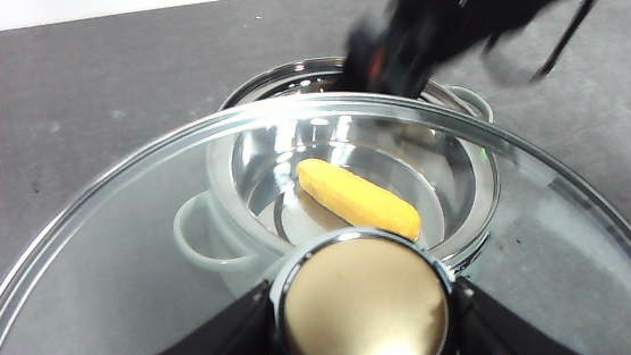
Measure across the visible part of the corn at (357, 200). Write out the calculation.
Physical size ≈ 11.9 cm
Edges: (296, 170), (419, 232)
Size in the image = √((419 − 296)² + (232 − 170)²) = 138 px
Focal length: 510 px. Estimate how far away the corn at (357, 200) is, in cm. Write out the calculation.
Depth = focal length × physical size ÷ size in the image = 510 × 11.9 ÷ 138 = 44.0 cm
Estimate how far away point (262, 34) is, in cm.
72.5
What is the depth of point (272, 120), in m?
0.225
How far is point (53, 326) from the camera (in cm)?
43.0
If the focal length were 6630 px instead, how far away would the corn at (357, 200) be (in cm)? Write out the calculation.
Depth = focal length × physical size ÷ size in the image = 6630 × 11.9 ÷ 138 = 571.7 cm
